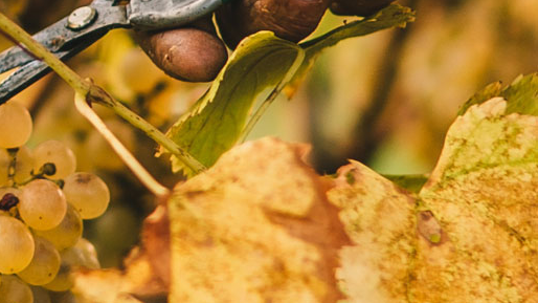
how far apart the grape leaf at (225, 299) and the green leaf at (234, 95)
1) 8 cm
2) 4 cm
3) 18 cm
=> 1) 8 cm
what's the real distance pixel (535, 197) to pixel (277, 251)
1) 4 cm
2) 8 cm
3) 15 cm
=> 2) 8 cm
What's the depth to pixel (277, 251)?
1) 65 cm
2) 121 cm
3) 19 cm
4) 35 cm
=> 4) 35 cm
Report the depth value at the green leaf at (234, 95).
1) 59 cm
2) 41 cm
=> 2) 41 cm
